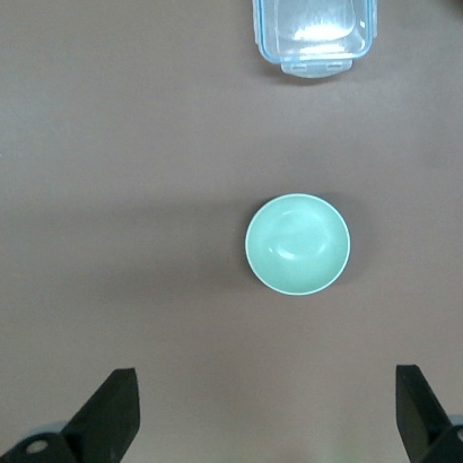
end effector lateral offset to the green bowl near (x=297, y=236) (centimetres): right 1.6
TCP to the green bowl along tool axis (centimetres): 43.2
